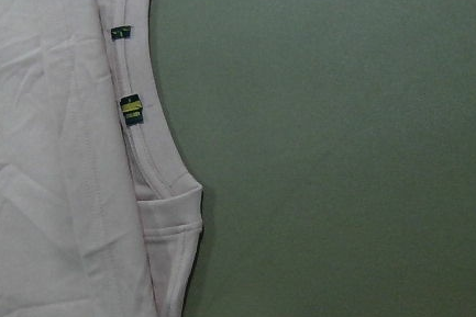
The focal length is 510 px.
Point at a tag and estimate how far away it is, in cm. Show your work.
Position in the image: (131, 105)
Edge pixels: (128, 97), (136, 123)
Span in pixels = √((136 - 128)² + (123 - 97)²) = 27 px
Physical span ≈ 1.7 cm
Distance from the camera = focal length × physical span / span in pixels = 510 × 1.7 / 27 = 32.1 cm
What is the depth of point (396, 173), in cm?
26.3
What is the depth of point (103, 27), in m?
0.316
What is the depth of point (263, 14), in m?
0.293
